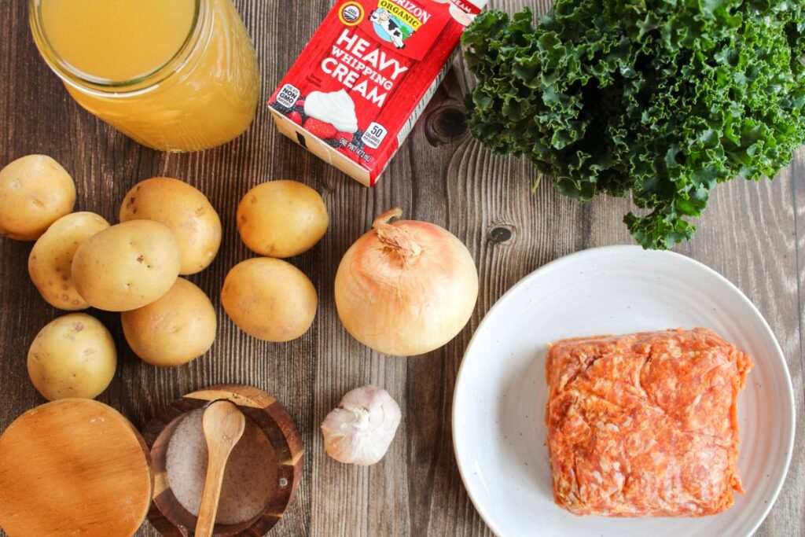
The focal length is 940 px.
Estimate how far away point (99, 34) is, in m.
0.506
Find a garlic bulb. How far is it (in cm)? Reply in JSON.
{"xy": [362, 426], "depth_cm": 58.5}
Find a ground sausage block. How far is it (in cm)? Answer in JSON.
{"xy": [644, 424], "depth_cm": 56.3}
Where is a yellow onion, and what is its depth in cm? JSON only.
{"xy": [405, 286], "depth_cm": 55.9}
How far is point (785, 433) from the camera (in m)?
0.605
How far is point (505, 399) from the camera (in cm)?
61.7
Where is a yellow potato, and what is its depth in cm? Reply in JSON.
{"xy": [126, 266], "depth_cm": 52.0}
